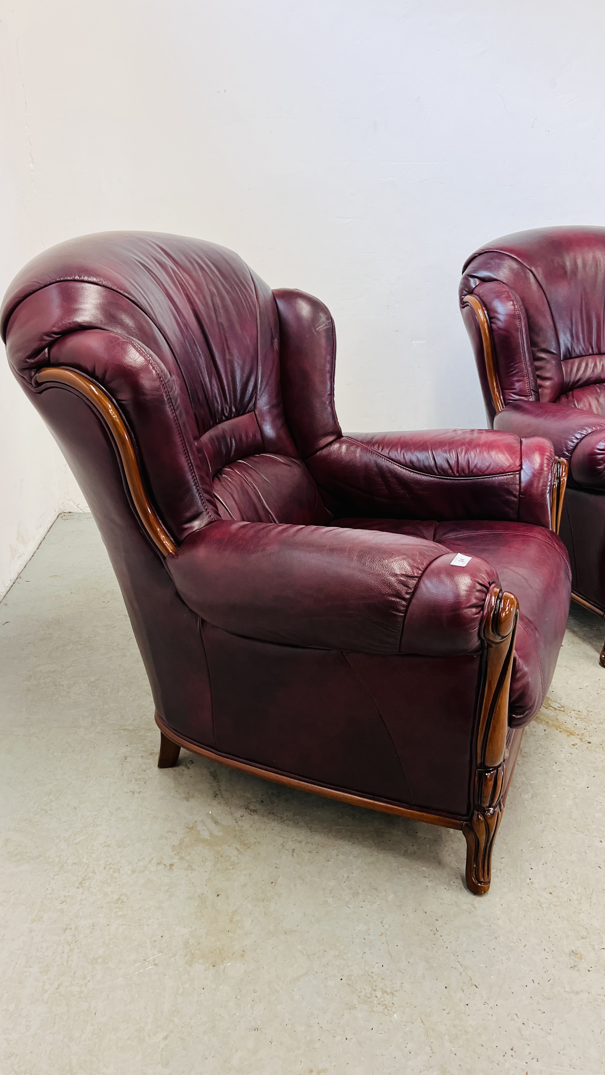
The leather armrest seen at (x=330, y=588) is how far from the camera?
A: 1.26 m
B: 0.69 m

A

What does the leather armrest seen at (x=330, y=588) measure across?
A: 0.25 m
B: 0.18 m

B

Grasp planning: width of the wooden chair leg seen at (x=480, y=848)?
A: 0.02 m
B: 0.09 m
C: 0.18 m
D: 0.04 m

D

